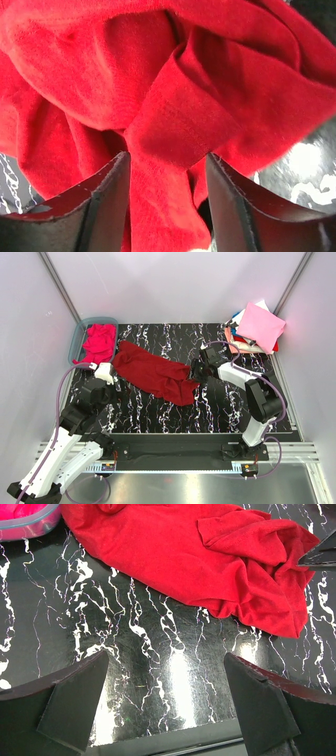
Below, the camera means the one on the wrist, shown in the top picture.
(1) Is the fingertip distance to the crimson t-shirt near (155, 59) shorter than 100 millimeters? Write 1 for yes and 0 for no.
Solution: 1
